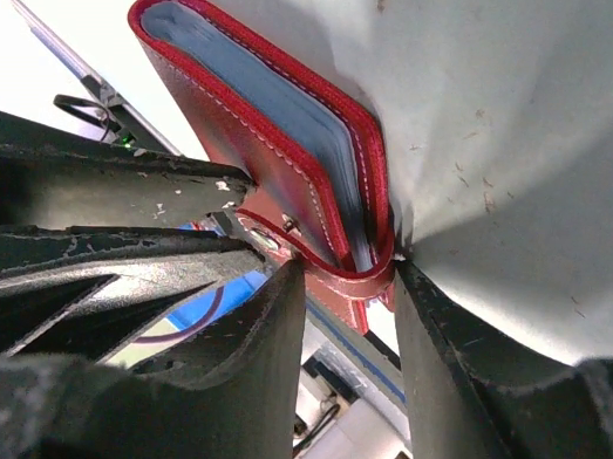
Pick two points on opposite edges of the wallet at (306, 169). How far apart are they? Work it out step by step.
True size ≈ 8.3 cm
Endpoints: (217, 7), (378, 300)
Size in the image = sqrt((378 - 217)^2 + (300 - 7)^2) = 334 px
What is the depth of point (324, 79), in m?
0.102
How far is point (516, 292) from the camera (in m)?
0.104
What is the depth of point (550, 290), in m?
0.093
